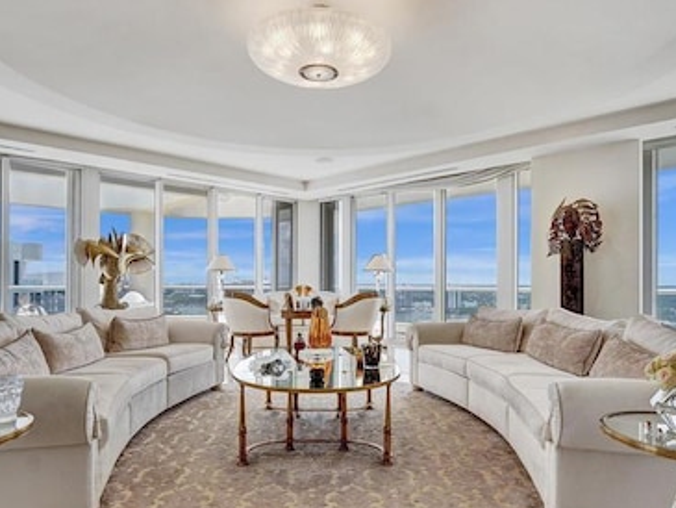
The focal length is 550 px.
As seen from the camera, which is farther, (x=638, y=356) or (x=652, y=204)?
(x=652, y=204)

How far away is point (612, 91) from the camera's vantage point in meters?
4.79

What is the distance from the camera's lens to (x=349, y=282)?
9.89 metres

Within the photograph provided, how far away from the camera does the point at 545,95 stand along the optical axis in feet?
16.1

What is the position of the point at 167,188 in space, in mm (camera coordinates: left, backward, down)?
(2656, -8546, -1014)

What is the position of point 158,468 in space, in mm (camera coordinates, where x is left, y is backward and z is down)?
(1083, -3247, 1288)

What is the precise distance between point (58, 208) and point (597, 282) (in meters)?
6.80

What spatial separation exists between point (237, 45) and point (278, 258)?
655 centimetres

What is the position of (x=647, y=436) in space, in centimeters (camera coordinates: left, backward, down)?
(-110, -197, 65)

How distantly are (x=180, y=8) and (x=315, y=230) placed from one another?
7089 millimetres

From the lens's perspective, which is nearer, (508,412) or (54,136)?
(508,412)

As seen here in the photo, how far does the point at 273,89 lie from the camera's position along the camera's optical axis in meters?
4.78

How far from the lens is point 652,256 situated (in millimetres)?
6317

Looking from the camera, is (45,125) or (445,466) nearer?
(445,466)

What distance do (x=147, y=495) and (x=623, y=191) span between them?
5.54 metres

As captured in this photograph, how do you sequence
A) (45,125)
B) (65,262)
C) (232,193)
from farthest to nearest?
1. (232,193)
2. (65,262)
3. (45,125)

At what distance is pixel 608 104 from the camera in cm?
533

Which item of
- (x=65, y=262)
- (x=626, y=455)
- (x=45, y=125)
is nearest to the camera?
(x=626, y=455)

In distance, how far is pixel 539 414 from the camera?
2887mm

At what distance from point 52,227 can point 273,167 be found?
3.19 meters

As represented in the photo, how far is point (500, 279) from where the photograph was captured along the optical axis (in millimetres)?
7643

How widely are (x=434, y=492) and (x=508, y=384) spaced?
97 cm

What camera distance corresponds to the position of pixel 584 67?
423 cm
